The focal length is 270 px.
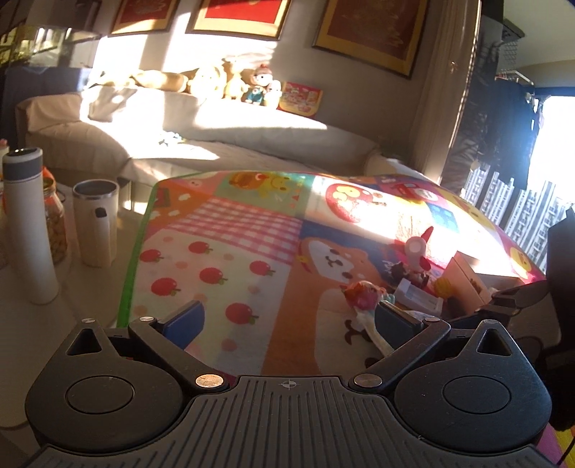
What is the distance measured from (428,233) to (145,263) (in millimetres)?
354

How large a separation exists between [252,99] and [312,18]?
739mm

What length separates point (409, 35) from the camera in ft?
4.31

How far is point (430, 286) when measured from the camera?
421mm

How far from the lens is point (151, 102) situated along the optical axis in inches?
59.25

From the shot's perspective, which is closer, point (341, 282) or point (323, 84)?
point (341, 282)

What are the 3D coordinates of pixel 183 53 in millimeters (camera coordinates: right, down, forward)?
(-786, -1374, 1555)

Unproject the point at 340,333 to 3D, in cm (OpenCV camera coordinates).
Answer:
(5.6, 10.2, 27.2)

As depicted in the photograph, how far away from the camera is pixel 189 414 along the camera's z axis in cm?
4.6

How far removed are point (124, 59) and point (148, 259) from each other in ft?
7.66

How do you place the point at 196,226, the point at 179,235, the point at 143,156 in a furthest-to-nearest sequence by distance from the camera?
the point at 143,156, the point at 196,226, the point at 179,235

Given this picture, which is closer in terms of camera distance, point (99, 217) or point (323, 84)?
point (99, 217)

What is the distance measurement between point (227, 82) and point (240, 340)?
180.5 centimetres

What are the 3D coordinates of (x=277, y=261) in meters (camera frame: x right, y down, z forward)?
(-0.015, 0.033, 0.368)

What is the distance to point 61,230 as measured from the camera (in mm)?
361

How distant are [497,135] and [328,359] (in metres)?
2.23

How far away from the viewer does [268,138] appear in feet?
4.99

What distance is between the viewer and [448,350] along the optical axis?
0.260 feet

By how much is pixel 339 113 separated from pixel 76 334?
1.81m

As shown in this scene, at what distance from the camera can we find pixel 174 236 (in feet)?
1.17

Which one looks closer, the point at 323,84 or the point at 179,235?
the point at 179,235

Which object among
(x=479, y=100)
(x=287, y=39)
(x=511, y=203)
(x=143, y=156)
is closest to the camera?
(x=143, y=156)

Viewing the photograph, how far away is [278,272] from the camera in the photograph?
0.35 m
